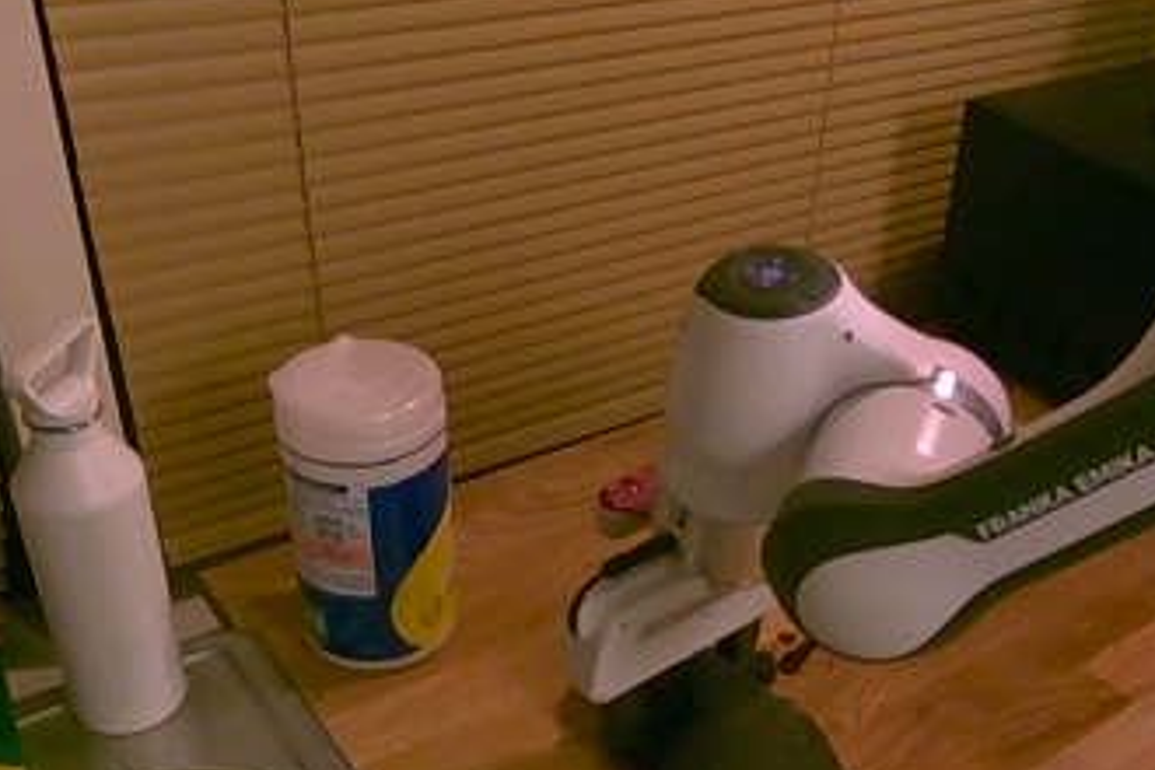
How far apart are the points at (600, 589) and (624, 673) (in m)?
0.065
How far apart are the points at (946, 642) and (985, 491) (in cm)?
8.8
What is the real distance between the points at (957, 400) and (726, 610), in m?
0.213
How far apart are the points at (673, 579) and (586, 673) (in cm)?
7.5
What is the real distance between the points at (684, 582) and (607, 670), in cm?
6.4
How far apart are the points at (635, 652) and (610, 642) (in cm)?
2.7
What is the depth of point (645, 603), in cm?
75.6
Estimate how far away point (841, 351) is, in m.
0.677
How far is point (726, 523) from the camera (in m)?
0.737
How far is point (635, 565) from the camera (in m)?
0.751
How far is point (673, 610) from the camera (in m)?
0.784
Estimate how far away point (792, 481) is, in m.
0.731
